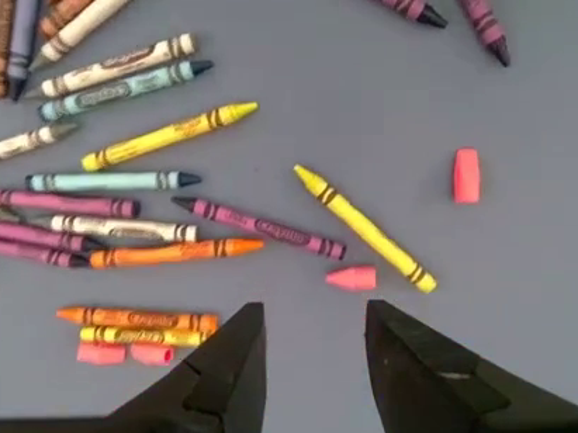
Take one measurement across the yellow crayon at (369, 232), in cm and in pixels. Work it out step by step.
True size ≈ 9.3 cm
Edges: (295, 166), (433, 289)
Apparent size = √((433 - 295)² + (289 - 166)²) = 185 px
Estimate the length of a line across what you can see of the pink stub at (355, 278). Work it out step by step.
True size ≈ 2.5 cm
Edges: (325, 278), (376, 278)
Apparent size = 376 - 325 = 51 px
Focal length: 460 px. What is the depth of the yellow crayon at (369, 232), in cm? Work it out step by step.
Distance = focal length × true size / apparent size = 460 × 9.3 / 185 = 23.1 cm
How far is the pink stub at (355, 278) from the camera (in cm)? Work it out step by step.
Distance = focal length × true size / apparent size = 460 × 2.5 / 51 = 22.5 cm
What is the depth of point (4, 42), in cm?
21.9
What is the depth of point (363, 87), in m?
0.21
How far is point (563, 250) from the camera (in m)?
0.22
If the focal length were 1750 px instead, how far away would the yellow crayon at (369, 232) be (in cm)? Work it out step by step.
Distance = focal length × true size / apparent size = 1750 × 9.3 / 185 = 88.0 cm
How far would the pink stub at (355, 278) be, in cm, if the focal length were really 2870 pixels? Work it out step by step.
Distance = focal length × true size / apparent size = 2870 × 2.5 / 51 = 140.7 cm
